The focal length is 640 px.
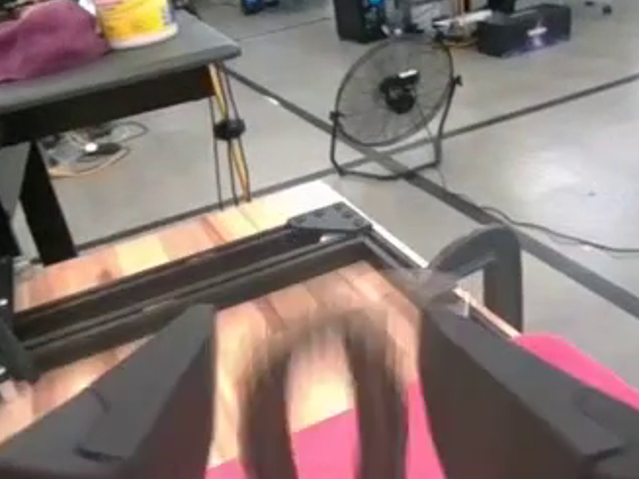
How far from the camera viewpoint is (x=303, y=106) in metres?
3.598

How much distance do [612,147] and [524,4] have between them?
2.073m

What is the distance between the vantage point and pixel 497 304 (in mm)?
507

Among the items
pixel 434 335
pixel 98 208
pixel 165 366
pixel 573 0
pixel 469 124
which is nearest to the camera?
pixel 165 366

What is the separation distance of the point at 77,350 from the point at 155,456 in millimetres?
460

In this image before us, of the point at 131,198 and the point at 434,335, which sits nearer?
the point at 434,335

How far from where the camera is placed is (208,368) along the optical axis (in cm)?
9.0

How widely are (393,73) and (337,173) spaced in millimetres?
489

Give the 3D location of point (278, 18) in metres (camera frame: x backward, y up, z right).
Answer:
(-5.675, 2.003, -0.382)

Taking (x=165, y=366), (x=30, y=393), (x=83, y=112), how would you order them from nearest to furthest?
(x=165, y=366), (x=30, y=393), (x=83, y=112)

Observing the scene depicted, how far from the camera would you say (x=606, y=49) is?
3.754m

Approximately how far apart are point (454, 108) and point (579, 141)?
73.3 cm

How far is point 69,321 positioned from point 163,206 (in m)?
2.306

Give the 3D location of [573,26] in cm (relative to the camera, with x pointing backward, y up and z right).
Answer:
(-429.0, 140.8, 166.5)

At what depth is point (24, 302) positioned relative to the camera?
21.32 inches

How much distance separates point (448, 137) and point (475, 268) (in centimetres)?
260.0

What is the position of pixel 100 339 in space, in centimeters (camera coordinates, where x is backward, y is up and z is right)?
(-48.9, -7.9, -17.4)

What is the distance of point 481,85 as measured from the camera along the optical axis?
3542 mm

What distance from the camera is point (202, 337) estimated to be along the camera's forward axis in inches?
3.50

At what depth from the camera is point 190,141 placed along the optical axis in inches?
135.91

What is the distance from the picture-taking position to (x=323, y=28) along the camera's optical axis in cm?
518.4

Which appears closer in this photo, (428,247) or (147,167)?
(428,247)

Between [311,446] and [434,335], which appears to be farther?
[311,446]
